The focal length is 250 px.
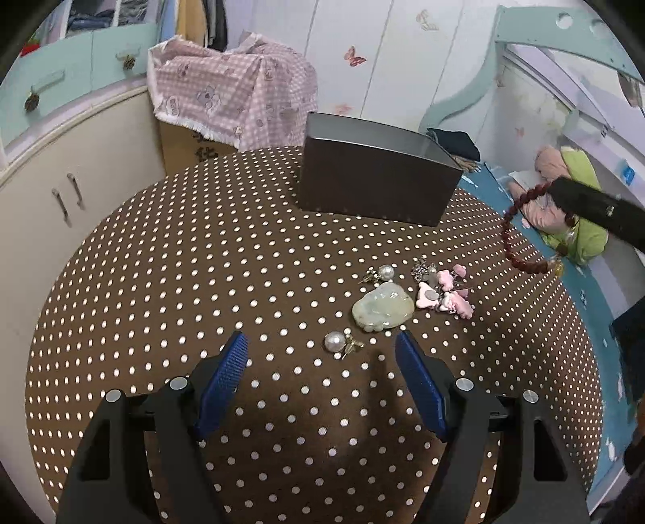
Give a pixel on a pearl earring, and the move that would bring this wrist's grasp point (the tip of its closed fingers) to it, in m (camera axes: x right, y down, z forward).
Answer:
[341, 343], offset (0.010, 0.005, 0.001)

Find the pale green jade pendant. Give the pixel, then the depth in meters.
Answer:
[381,308], 0.149 meters

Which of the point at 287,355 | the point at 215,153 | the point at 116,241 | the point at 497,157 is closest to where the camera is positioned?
the point at 287,355

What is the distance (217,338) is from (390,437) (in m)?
0.110

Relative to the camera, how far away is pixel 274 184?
0.242 meters

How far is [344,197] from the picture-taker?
21.0 centimetres

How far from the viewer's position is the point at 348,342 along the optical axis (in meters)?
0.138

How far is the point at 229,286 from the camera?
6.03 inches

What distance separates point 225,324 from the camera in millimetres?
136

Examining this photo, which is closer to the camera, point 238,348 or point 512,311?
point 238,348

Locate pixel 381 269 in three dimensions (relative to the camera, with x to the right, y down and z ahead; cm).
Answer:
(4.1, -0.1, 17.4)

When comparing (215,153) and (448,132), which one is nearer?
(215,153)

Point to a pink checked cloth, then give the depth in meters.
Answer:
[234, 93], 0.594 meters

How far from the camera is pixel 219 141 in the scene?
68.0 cm

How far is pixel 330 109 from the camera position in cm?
129.7

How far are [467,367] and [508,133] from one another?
1.902m

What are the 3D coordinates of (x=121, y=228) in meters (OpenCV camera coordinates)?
(-0.184, -0.038, 0.169)

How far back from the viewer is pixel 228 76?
0.561m

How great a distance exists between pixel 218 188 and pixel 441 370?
0.789ft

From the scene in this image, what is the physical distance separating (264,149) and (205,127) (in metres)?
0.569
